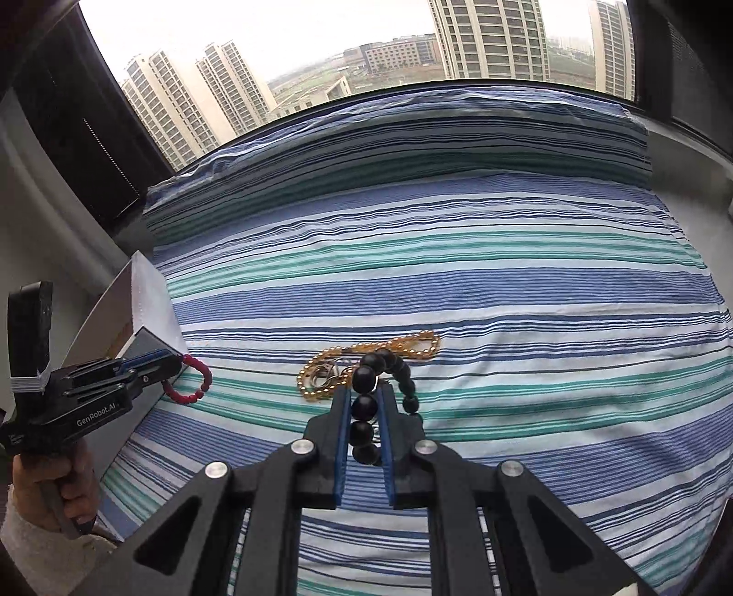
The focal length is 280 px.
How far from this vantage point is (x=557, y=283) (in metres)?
0.25

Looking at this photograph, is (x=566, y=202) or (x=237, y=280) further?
(x=237, y=280)

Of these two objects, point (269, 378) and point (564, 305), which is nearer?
point (564, 305)

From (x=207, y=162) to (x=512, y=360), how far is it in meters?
0.65

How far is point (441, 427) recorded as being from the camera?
8.47 inches

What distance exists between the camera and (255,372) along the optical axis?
1.000 ft

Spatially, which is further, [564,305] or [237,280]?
[237,280]

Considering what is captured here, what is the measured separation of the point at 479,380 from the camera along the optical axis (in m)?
0.23

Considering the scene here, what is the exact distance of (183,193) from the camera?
0.50m

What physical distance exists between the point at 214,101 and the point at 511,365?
78.5 cm

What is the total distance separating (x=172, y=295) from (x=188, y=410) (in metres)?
0.27

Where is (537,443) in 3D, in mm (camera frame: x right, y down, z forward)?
(143, 104, 181)

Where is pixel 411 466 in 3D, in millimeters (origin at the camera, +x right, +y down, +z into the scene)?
(14, 42, 70)

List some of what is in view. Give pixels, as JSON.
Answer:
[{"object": "black bead bracelet", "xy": [364, 406]}]

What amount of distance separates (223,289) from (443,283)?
0.33 m

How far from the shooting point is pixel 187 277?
0.47m

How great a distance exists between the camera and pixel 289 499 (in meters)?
0.05

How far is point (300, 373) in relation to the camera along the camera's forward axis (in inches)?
11.07
